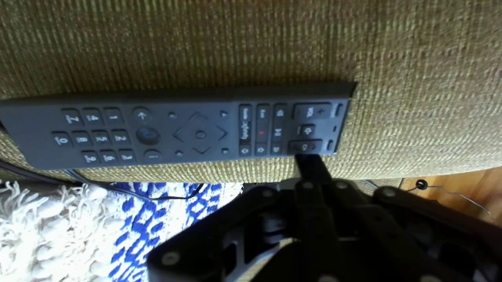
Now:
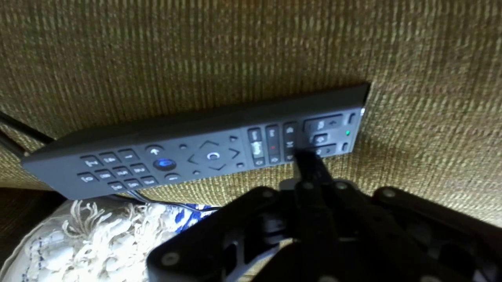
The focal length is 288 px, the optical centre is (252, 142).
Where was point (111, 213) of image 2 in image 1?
[38, 193]
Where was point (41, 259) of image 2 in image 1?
out of view
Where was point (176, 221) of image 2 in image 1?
[124, 210]
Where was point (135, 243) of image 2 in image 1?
[70, 228]
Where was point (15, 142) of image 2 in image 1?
out of view
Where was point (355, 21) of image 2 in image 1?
out of view
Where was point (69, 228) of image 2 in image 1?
out of view
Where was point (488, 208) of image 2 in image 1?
[419, 145]
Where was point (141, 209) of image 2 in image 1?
[76, 191]
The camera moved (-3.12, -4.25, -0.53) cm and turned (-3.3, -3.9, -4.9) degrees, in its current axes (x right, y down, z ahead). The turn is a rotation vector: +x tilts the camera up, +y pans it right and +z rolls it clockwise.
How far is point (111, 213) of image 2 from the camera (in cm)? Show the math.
Same point in image 1: (38, 193)
Lens distortion: small
Without the rotation = (38, 193) rotated by (3.3, 3.9, 4.9) degrees = (66, 157)
Parallax in y = 157 - 213 = -56 px
Pixels from centre = 157 - 142 = 15 px
Depth = (focal length * move down - pixels from centre * move ahead) / parallax = (288 * (-4.25) - 15 * (-0.53)) / (-56) = (-1224 - (-7.95)) / (-56) = -1216.05 / (-56) = 21.7 cm
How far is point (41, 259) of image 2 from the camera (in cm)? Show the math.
Same point in image 1: out of view, so can't triangulate
Depth by eye ~ 18.9 cm
